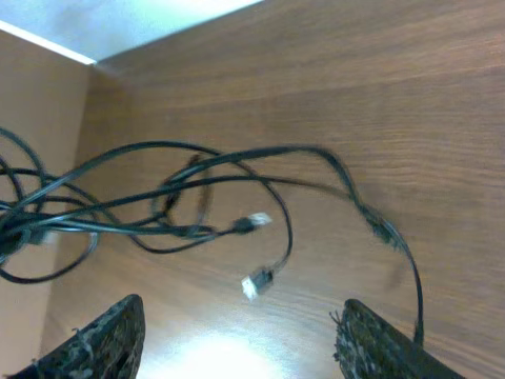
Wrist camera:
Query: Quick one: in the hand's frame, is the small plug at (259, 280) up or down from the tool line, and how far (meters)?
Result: Down by 0.205 metres.
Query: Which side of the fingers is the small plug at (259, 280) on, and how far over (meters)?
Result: Right by 0.015 metres.
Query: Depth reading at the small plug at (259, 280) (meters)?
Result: Approximately 0.419 metres.
